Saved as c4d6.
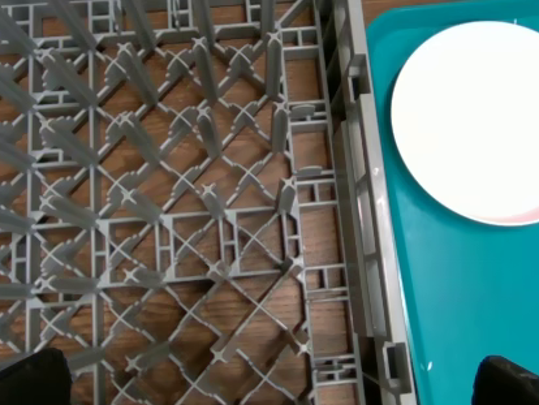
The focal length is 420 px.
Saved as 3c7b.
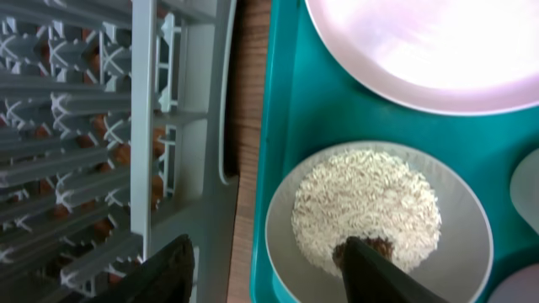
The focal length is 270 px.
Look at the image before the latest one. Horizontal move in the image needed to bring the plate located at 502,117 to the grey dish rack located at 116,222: left.
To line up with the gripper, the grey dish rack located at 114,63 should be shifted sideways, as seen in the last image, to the right.
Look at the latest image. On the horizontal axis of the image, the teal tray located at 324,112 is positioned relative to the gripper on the right.
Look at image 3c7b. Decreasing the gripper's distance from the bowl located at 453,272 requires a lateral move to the right.
